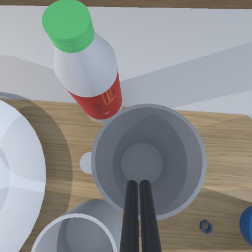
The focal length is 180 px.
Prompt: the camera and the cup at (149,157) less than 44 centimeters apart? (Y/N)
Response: Y

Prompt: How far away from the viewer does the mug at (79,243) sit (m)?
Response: Along the camera's viewing axis, the mug at (79,243) is 0.213 meters out.

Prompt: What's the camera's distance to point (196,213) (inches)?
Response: Point (196,213) appears at a camera distance of 8.6 inches.

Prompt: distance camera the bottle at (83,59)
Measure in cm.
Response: From where the picture was taken, the bottle at (83,59) is about 13.2 centimeters away.

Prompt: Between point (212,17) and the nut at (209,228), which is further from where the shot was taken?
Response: Of the nut at (209,228) and point (212,17), the camera is farther from point (212,17).

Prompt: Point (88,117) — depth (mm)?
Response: Seen from the camera, point (88,117) lies at a depth of 254 millimeters.

